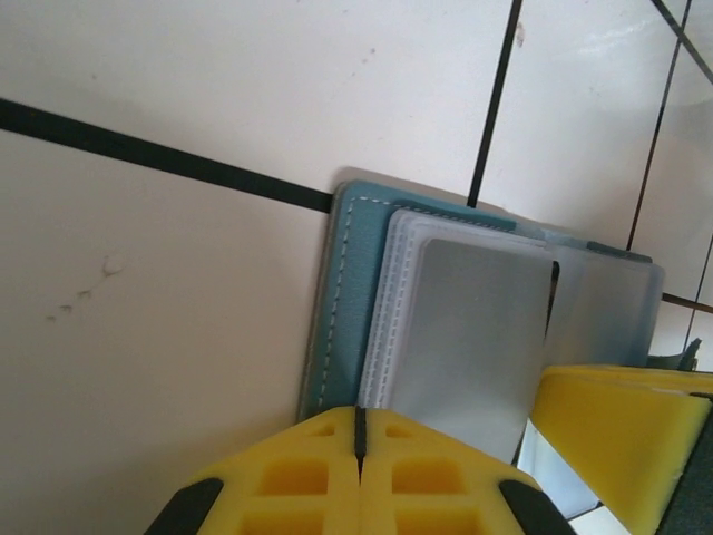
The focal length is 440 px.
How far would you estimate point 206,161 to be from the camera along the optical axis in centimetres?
7.3

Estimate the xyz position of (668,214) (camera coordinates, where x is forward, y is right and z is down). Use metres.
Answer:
(0.193, 0.139, -0.025)

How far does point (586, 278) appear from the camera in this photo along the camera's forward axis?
0.146 meters

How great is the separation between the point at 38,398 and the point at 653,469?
0.121 meters

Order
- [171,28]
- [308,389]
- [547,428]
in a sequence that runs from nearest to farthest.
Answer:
[171,28]
[308,389]
[547,428]

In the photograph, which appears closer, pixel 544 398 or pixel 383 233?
pixel 383 233

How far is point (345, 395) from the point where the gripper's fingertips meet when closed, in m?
0.008

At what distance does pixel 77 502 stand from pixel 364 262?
0.212 feet

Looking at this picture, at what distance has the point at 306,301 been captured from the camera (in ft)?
0.294

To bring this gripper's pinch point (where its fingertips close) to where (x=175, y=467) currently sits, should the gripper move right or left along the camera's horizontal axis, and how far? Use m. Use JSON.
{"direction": "left", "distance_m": 0.034}

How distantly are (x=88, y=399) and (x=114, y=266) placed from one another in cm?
2.1

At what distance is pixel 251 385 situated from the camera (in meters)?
0.085

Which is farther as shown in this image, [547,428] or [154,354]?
[547,428]

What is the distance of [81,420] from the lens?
6.9cm

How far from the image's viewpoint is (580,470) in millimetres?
111

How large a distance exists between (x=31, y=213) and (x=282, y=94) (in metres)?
0.044

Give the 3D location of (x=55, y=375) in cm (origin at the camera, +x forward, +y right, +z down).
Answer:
(6.5, -4.5, 1.6)

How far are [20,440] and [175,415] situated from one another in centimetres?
2.2

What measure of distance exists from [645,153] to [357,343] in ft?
0.487

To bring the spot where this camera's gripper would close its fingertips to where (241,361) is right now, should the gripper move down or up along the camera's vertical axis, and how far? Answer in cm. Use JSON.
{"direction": "up", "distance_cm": 1.7}

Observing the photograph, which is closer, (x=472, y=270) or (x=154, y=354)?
(x=154, y=354)

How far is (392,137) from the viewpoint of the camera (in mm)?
95

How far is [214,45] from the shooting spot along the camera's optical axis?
0.071 metres

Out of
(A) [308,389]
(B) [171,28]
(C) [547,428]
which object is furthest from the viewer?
(C) [547,428]

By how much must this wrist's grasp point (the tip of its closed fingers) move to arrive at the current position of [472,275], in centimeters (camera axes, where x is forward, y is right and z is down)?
(1.2, 2.7, -3.3)

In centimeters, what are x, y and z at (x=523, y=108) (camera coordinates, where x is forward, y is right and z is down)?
(12.0, 4.6, -4.4)

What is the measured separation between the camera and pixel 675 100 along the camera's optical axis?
178 millimetres
